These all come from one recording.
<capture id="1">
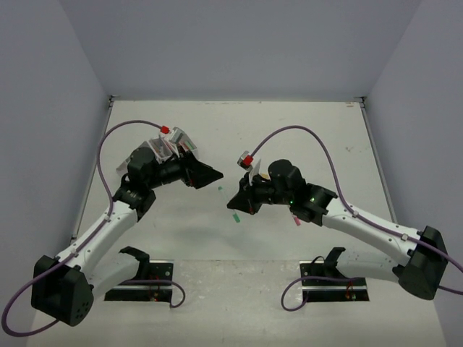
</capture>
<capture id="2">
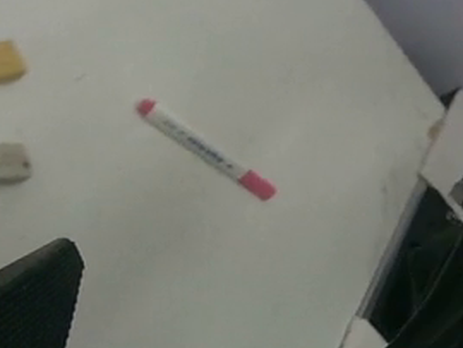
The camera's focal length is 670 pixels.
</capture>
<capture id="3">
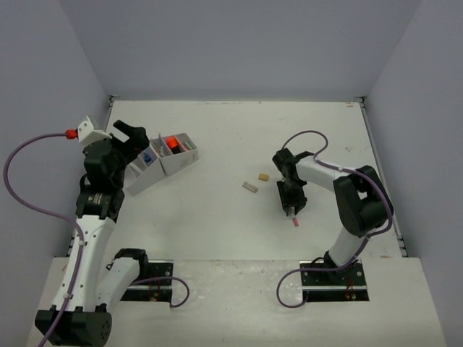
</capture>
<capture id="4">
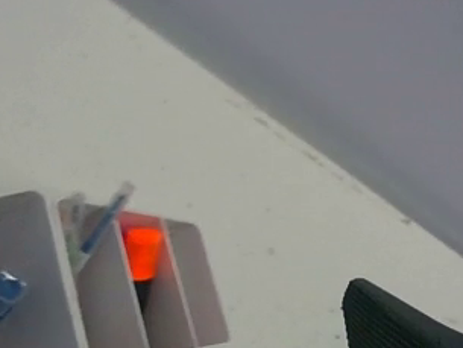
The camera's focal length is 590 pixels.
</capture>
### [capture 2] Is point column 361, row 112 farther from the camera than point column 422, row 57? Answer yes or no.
no

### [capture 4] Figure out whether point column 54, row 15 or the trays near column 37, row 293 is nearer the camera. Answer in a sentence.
Of the trays near column 37, row 293 and point column 54, row 15, the lower depth value goes to the trays near column 37, row 293.

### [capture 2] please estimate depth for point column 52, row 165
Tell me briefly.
The depth of point column 52, row 165 is 0.414 m.

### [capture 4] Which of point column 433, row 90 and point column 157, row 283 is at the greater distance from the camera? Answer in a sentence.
Seen from the camera, of point column 433, row 90 and point column 157, row 283 the further one is point column 433, row 90.

